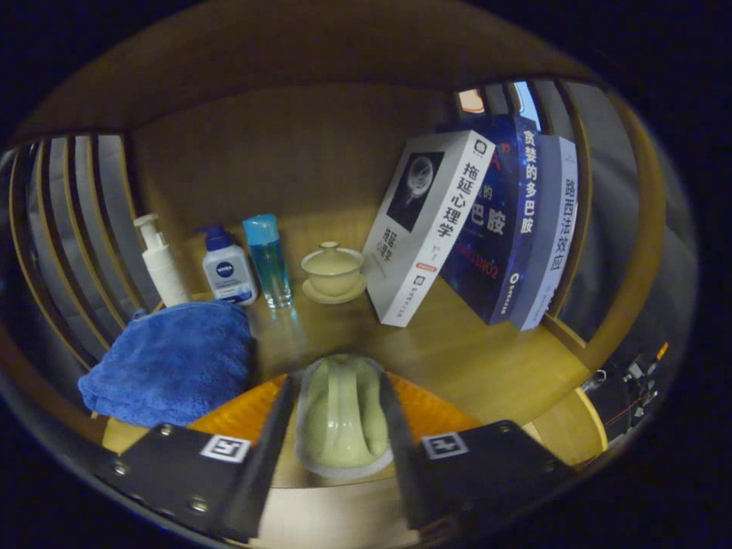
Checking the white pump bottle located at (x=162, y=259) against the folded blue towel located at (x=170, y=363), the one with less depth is the folded blue towel.
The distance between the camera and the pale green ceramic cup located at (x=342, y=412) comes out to 4.9 in.
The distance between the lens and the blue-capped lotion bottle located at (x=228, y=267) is 11.4 in.
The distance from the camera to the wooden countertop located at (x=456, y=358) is 9.0 in.
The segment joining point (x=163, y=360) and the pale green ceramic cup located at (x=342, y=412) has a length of 6.5 in.
